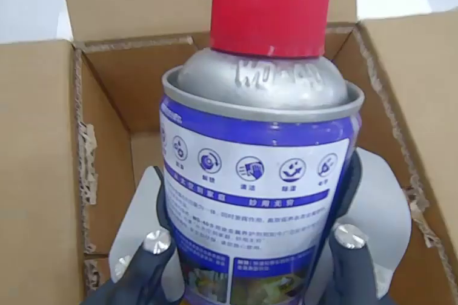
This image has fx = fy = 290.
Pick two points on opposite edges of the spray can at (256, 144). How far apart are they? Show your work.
Physical span ≈ 5.7 cm
Edge pixels: (162, 141), (352, 148)
Span in the image = √((352 - 162)² + (148 - 141)²) = 190 px
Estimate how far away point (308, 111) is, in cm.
7.2
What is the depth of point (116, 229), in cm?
22.8
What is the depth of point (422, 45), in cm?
23.4
